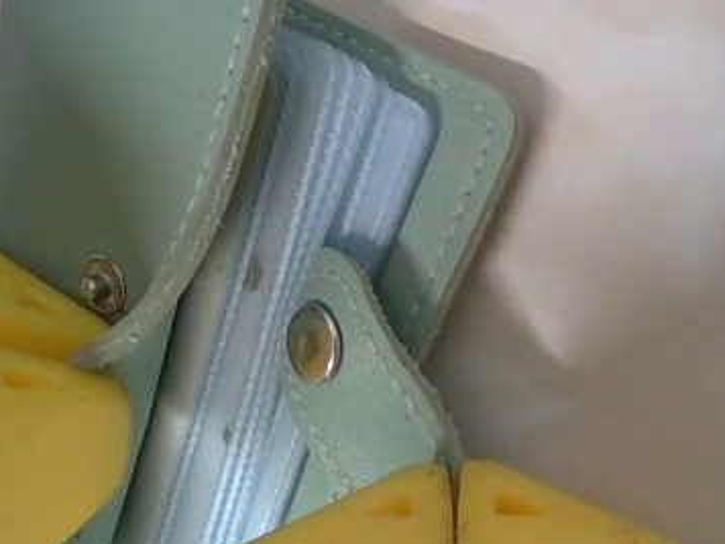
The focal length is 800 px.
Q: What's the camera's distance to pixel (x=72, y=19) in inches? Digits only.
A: 4.5
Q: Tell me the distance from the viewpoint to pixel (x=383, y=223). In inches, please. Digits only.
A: 4.0
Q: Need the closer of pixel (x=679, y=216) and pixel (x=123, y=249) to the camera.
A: pixel (x=679, y=216)
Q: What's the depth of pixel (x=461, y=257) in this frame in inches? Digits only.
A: 3.8
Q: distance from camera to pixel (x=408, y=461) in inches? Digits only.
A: 3.8
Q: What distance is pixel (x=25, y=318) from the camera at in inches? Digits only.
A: 4.4
